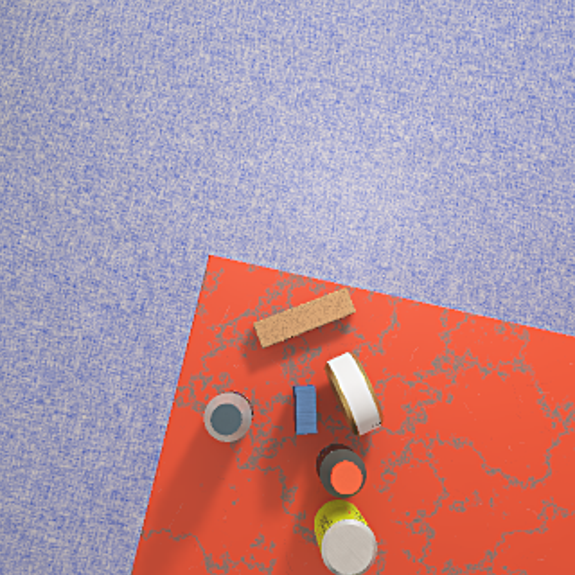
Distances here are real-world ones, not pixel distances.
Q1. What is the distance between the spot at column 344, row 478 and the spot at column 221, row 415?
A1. About 134 mm.

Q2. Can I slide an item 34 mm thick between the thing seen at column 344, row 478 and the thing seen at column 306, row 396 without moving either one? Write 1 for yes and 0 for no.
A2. 0

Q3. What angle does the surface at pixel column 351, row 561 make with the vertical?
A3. About 90°.

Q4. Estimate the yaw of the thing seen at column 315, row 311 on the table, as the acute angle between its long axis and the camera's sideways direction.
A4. About 21°.

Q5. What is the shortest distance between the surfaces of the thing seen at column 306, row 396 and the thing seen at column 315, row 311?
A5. About 50 mm.

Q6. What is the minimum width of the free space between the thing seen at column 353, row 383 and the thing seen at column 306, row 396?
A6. About 18 mm.

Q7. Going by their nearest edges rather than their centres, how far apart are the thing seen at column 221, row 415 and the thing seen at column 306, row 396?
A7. About 45 mm.

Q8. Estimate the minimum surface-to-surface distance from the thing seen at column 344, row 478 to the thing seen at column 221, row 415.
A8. About 83 mm.

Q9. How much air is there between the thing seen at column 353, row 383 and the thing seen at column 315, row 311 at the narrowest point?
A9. About 39 mm.

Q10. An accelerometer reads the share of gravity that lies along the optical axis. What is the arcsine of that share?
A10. About 84°.

